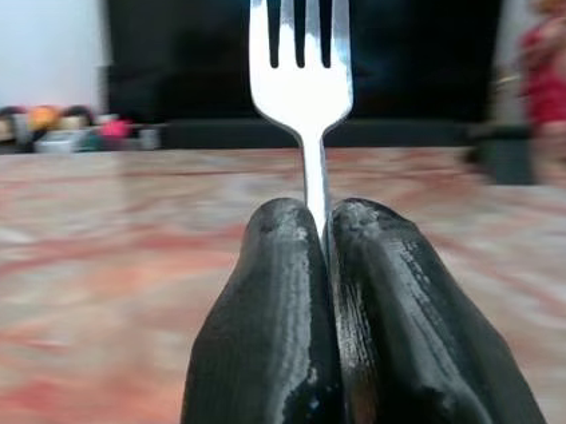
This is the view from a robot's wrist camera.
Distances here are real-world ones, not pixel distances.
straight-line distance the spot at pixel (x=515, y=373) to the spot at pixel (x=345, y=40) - 0.09 metres
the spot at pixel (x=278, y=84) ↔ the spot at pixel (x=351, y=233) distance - 0.05 metres
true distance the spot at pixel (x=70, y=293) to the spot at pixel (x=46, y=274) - 0.05 metres
